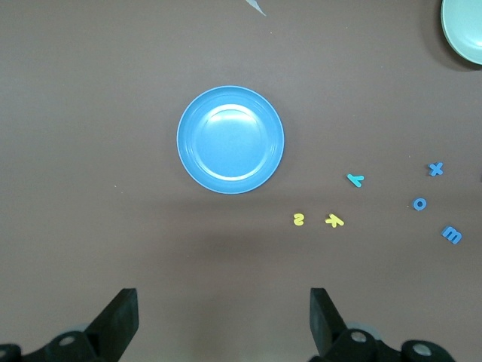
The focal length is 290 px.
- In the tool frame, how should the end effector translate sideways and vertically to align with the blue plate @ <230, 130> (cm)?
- It's 1.5cm to the left and 13.0cm up.
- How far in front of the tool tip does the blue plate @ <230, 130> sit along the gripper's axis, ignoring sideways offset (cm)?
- The blue plate @ <230, 130>: 40.0cm.
